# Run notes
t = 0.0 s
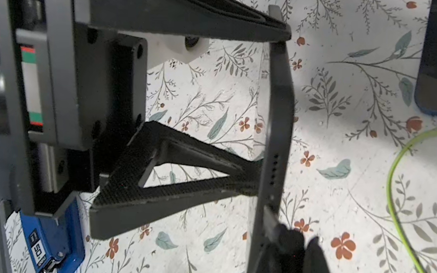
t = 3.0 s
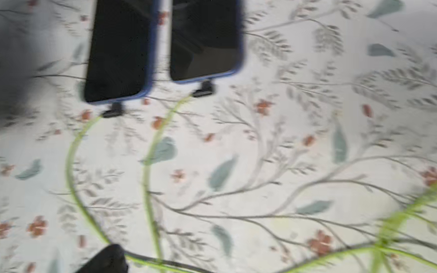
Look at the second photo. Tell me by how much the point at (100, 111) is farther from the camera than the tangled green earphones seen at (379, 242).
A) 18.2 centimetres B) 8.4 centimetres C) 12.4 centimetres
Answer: C) 12.4 centimetres
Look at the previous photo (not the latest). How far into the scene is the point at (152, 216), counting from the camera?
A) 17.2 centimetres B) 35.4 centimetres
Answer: A) 17.2 centimetres
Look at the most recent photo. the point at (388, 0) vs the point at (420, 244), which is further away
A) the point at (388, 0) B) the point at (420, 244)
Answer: A) the point at (388, 0)
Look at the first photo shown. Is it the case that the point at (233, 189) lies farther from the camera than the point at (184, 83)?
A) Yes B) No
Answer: B) No
